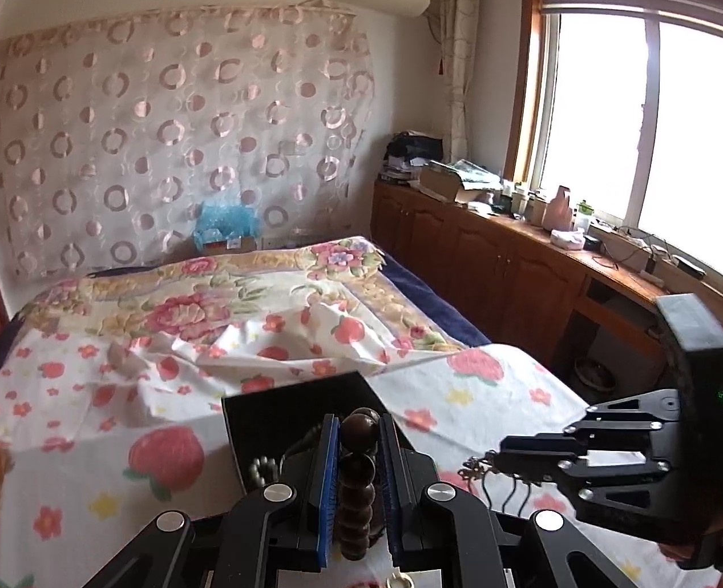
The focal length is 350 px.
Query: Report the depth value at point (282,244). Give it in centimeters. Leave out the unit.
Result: 211
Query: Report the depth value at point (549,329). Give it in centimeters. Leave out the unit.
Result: 131
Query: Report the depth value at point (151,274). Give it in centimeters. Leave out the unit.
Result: 115
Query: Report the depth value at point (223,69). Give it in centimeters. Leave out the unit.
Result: 152
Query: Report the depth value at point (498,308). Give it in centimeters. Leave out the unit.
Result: 154
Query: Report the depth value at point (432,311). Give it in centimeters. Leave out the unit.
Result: 114
